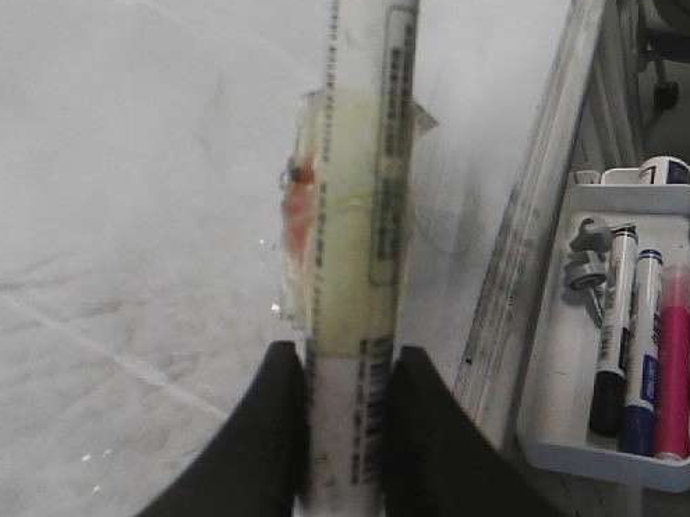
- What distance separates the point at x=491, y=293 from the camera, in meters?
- 0.242 meters
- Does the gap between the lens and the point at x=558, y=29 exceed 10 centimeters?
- Yes
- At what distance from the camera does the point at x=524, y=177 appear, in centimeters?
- 28.0 centimeters
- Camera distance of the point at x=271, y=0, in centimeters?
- 27.3 centimeters
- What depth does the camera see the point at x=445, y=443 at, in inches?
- 3.4 inches
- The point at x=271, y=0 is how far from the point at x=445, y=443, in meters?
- 0.231 meters
